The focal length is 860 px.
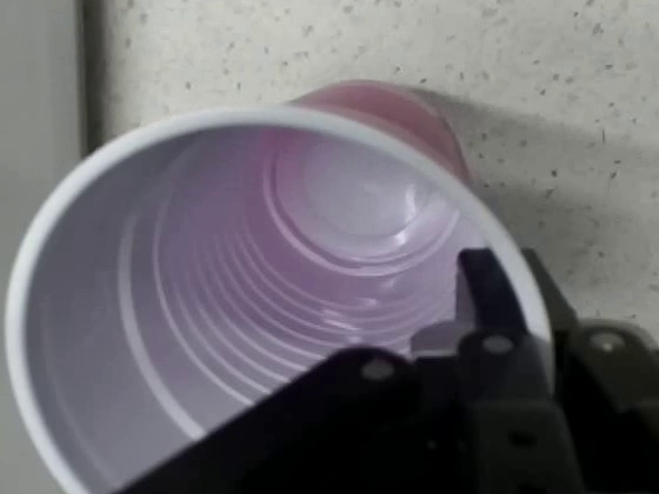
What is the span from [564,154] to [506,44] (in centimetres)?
4.1

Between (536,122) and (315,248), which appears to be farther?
(536,122)

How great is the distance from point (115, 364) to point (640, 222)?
0.580 ft

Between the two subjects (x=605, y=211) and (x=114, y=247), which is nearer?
(x=114, y=247)

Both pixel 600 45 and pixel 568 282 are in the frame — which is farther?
pixel 568 282

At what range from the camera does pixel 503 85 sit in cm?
25.5

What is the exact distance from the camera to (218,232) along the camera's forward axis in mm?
211

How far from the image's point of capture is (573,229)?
278 mm

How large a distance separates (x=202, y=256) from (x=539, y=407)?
0.388ft

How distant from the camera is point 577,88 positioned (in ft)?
0.83

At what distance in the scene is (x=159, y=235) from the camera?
7.51 inches

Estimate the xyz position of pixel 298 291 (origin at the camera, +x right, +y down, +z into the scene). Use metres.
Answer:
(-0.008, 0.012, 0.229)

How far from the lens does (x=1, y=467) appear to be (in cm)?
32.8

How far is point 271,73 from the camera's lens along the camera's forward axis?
25.5 cm

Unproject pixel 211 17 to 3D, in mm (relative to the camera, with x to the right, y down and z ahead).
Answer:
(-34, -67, 247)

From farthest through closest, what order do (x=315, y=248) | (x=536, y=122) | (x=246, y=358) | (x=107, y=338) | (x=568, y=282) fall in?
(x=568, y=282)
(x=536, y=122)
(x=315, y=248)
(x=246, y=358)
(x=107, y=338)

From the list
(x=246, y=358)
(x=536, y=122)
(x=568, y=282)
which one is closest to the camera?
(x=246, y=358)

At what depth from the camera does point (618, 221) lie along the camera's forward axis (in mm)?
276

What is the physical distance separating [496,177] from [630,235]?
5.0 centimetres

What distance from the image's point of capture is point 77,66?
241mm

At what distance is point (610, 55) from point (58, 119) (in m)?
0.17

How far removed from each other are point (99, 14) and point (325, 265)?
9.8 centimetres

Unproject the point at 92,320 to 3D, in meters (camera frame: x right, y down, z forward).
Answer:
(-0.047, 0.015, 0.174)
